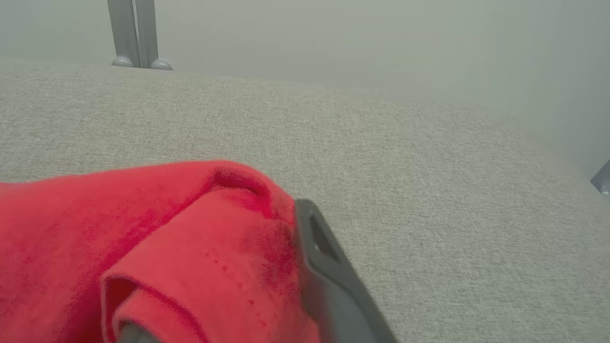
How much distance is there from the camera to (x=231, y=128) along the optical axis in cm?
28.3

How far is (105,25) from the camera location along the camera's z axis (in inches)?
22.53

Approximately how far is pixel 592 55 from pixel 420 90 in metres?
0.280

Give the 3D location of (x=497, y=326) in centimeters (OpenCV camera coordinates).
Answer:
(9.7, 7.9, 20.3)

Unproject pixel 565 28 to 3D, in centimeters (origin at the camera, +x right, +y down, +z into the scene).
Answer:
(41.7, -23.1, 66.2)

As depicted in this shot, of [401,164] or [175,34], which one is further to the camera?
[175,34]

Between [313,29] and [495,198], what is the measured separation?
434 mm

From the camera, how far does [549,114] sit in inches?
30.28

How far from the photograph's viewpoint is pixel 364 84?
69.3 centimetres

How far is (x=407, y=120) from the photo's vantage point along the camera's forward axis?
35.1 cm

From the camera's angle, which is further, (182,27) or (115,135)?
(182,27)

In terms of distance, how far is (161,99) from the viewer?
30.2 cm

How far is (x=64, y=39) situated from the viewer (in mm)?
578

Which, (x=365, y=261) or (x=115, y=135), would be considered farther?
(x=115, y=135)

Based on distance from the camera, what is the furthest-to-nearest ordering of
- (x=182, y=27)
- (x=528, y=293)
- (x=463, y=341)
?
1. (x=182, y=27)
2. (x=528, y=293)
3. (x=463, y=341)

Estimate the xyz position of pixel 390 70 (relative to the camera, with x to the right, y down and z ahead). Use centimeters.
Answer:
(14.7, -17.6, 68.2)

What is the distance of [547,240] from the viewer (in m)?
0.264

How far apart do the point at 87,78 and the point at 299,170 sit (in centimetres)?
21.7

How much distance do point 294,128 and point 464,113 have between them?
0.189m

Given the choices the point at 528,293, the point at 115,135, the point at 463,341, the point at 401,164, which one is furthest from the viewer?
the point at 401,164

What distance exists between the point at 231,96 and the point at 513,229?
0.774 feet

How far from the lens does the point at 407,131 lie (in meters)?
0.336

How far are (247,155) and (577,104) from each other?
74.2 cm
